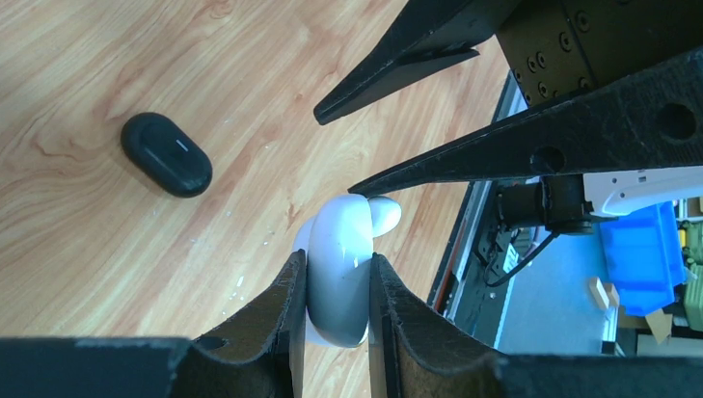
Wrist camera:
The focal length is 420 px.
### In this picture, how far from the camera is the spot at (103,317) (cm)?
25.8 cm

### Where along the depth axis is the spot at (307,190), counting from the camera (cm)?
38.5 cm

### How much distance separates the camera from the spot at (163,257) (cm)?
28.8 cm

### Pick the nearer of the spot at (159,56) and the spot at (702,126).
the spot at (702,126)

